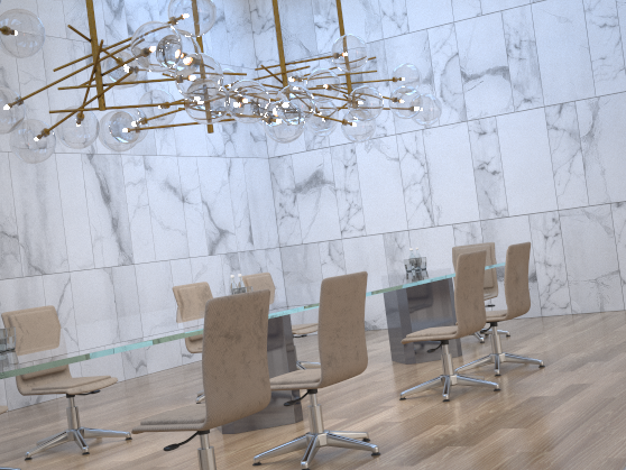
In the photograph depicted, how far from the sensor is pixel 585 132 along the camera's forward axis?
11555 millimetres

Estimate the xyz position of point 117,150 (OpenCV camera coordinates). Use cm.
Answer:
(-131, -56, 670)

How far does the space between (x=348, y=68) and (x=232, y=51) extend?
6.31 meters

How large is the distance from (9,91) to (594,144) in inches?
297

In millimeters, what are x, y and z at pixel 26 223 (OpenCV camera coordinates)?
(-2857, -113, 10022)

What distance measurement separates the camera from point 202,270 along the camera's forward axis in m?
12.3

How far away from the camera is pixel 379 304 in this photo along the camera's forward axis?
1309 centimetres

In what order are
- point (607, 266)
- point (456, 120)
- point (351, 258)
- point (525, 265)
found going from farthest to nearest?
point (351, 258)
point (456, 120)
point (607, 266)
point (525, 265)

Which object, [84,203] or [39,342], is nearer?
[39,342]

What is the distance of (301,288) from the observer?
8526 millimetres

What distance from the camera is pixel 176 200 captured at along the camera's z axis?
39.6 feet

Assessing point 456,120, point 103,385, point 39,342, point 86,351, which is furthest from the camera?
point 456,120

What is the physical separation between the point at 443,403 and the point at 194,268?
234 inches

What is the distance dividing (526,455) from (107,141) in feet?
11.3

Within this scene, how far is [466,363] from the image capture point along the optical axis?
8.62 m

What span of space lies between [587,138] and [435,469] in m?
7.49

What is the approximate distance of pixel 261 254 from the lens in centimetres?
1346

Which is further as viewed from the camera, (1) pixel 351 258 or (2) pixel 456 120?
(1) pixel 351 258

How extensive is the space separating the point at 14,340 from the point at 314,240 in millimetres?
8550

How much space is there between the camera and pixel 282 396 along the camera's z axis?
6761mm

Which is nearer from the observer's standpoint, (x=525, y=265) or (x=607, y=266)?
(x=525, y=265)

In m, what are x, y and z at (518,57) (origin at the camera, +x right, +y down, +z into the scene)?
(2.49, -2.14, 11.92)

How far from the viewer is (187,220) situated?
1220cm
